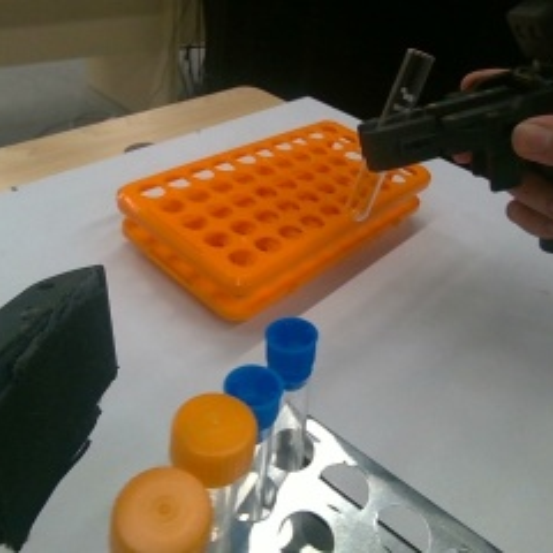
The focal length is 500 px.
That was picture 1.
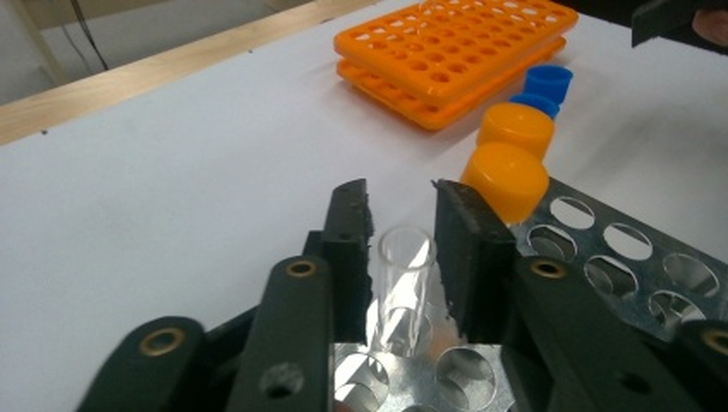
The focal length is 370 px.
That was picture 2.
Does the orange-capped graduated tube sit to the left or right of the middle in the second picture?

right

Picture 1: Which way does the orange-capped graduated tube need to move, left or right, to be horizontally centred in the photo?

right

